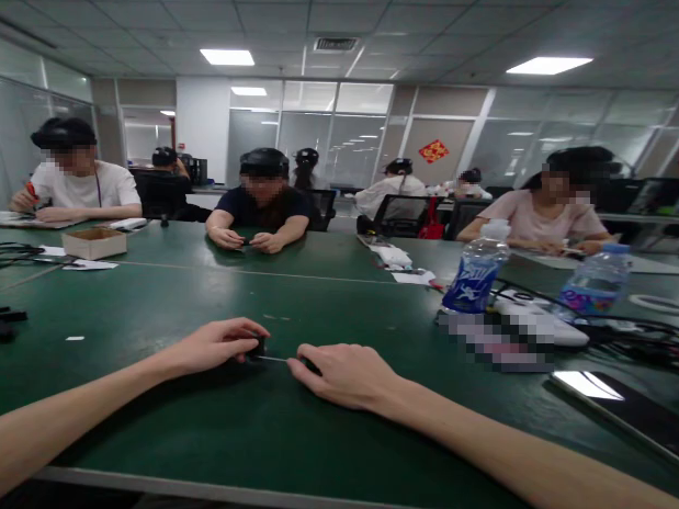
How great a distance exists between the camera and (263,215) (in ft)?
4.446

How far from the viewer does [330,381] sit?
1.189ft

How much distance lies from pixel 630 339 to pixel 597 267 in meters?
0.164

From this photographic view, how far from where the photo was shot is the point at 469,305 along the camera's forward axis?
683 millimetres

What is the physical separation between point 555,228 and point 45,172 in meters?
2.199

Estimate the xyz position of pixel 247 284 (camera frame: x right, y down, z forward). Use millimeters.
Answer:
(-210, 89, 738)

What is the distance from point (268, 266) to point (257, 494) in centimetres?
71.0

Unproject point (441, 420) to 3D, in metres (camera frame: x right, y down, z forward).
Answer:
(0.086, 0.198, 0.328)

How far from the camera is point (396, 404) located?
34.0 cm

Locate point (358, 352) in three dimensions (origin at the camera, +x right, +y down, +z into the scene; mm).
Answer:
(18, 146, 393)

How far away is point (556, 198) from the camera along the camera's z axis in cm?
156.6

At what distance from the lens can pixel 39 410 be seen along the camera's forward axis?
21.2 cm

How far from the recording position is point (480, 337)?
63.5 centimetres

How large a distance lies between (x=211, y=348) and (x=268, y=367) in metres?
0.093

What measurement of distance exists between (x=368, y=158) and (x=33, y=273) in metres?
5.594

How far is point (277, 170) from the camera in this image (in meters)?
1.252

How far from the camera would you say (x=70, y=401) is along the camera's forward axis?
235mm
